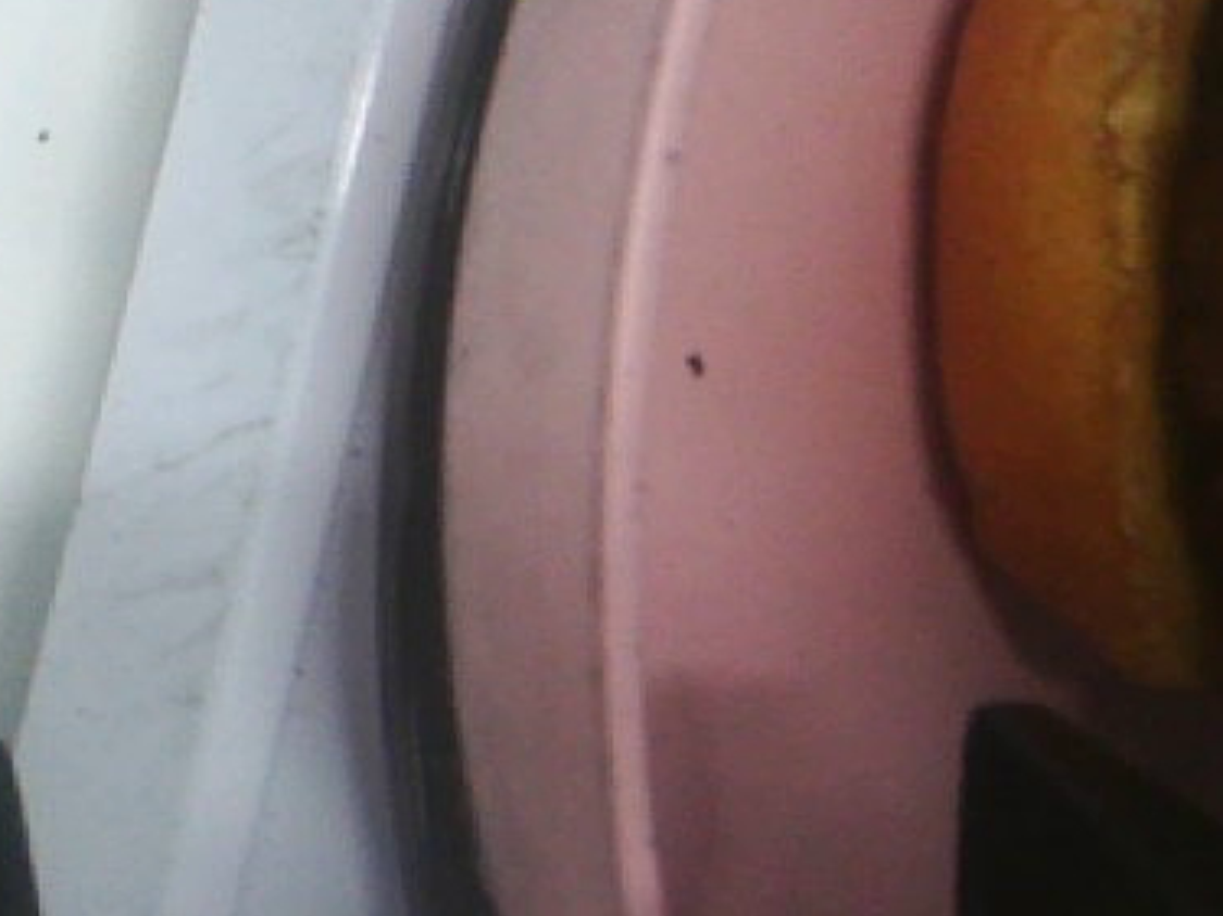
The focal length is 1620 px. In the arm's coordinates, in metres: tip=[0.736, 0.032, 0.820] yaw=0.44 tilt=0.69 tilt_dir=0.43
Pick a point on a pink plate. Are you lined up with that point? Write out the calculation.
Pink plate: at (784, 510)
Where the gripper would land if lowered straight down: (477, 837)
Error right in the image ≈ 0.056 m
Error up in the image ≈ 0.004 m
Image right, in the arm's axes = (cos(yaw), sin(yaw)) = (cos(0.44), sin(0.44)) = (0.905, 0.426)
Image up, in the arm's axes = (-sin(yaw), cos(yaw)) = (-0.426, 0.905)
Move = error right × image right + error up × image up = 0.056 × (0.905, 0.426) + 0.004 × (-0.426, 0.905) = (0.049, 0.027) m
Target = tip + move = (0.736, 0.032) + (0.049, 0.027) = (0.785, 0.059) m
Length of the move = √(0.049² + 0.027²) = 0.056 m
Lined up (within 0.02 m)? 0.056 ≥ 0.02, so no
